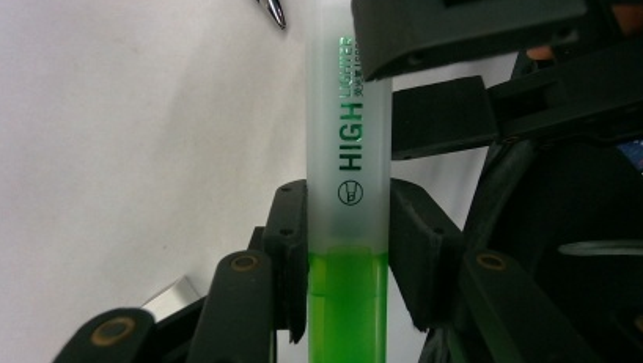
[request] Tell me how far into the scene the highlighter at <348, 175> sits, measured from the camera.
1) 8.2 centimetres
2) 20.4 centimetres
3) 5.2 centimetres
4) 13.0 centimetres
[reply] 1) 8.2 centimetres
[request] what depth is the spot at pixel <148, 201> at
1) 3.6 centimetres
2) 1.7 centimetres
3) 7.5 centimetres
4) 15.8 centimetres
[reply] 4) 15.8 centimetres
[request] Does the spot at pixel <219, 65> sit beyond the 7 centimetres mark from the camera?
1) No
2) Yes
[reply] 2) Yes
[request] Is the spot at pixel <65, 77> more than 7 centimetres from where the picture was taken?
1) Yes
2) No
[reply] 1) Yes
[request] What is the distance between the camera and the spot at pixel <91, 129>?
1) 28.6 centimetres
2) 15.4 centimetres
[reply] 2) 15.4 centimetres
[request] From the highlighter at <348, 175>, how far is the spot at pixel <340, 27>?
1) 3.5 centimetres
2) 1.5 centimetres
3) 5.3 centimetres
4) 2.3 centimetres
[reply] 1) 3.5 centimetres
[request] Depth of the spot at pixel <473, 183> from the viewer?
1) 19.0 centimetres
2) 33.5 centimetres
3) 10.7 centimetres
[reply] 1) 19.0 centimetres
